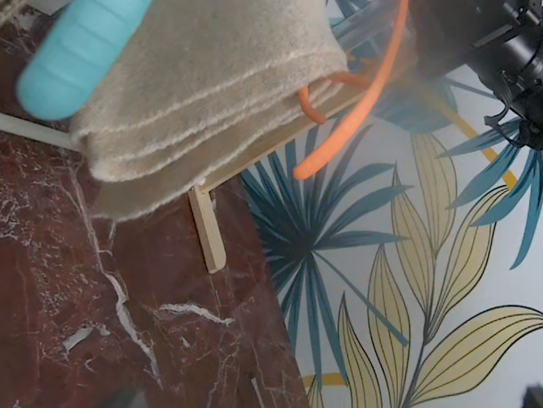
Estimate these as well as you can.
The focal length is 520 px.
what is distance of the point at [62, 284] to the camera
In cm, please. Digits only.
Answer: 48.4
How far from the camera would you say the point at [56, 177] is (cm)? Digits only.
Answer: 52.3
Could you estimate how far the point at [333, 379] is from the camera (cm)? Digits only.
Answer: 81.3
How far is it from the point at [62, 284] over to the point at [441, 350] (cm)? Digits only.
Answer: 50.2
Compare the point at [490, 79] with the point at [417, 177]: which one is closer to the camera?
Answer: point at [490, 79]
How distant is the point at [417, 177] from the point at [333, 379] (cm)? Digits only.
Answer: 30.7
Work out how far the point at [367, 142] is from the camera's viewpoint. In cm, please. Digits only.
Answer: 81.9
